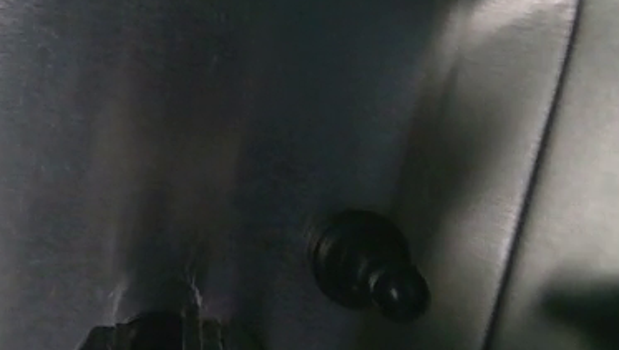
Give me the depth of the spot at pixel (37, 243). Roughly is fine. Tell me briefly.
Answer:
Somewhere near 11 centimetres.
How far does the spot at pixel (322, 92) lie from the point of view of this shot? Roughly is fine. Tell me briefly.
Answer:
Roughly 12 centimetres from the viewpoint.
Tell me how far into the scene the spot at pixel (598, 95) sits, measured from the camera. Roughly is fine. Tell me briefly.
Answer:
Roughly 12 centimetres from the viewpoint.
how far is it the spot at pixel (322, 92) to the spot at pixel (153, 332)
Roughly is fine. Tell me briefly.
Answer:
I'd say 5 centimetres.
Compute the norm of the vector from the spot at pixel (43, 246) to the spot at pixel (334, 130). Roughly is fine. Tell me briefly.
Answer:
Looks like 5 centimetres.
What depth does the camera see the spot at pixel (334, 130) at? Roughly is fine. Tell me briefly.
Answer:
Around 12 centimetres.
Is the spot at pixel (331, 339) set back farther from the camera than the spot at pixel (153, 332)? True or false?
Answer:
True
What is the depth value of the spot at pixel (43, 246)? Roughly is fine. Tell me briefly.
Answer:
11 centimetres from the camera.
